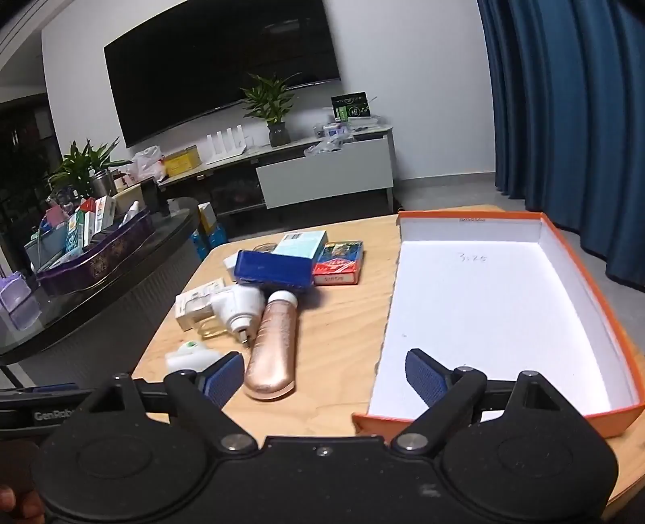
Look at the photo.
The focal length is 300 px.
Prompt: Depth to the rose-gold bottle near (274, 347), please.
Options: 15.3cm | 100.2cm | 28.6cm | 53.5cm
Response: 28.6cm

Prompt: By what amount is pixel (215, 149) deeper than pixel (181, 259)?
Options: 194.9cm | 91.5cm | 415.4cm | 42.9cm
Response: 91.5cm

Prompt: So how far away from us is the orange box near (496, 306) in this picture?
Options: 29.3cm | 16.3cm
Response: 29.3cm

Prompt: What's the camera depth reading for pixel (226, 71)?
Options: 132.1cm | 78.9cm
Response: 132.1cm

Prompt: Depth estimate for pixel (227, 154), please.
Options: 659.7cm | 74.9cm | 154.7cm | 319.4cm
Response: 154.7cm

